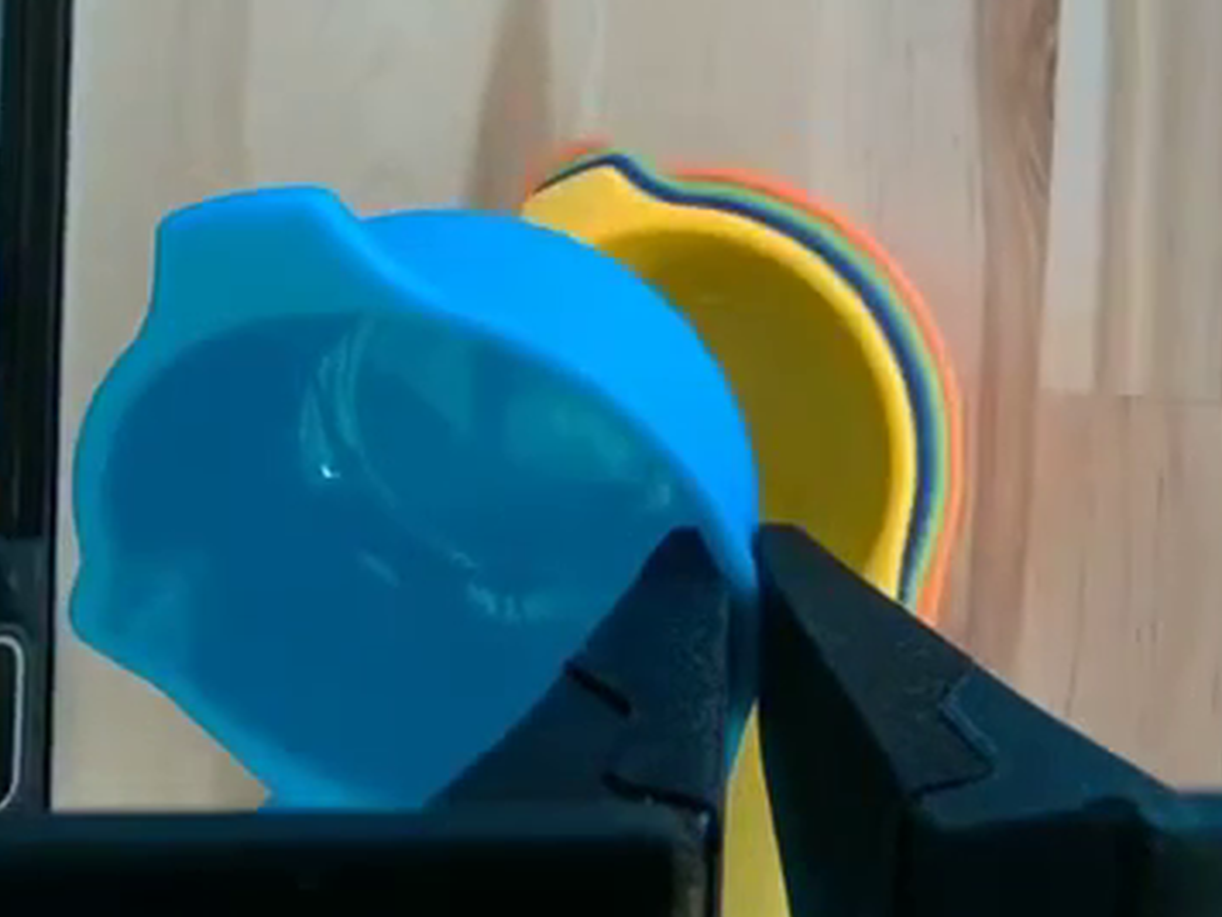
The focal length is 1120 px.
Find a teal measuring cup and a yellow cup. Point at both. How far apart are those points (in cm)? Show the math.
Teal measuring cup: pixel (413, 427), depth ≈ 12.7 cm
Yellow cup: pixel (794, 297), depth ≈ 18.6 cm
Gap in the image plane ≈ 5.5 cm
Depth gap = 18.6 − 12.7 = 5.9 cm
Distance = √(gap in the image plane² + depth gap²) = √(5.5² + 5.9²) = 8.1 cm
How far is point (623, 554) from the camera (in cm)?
12.5
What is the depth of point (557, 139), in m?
0.235
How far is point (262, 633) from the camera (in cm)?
12.3
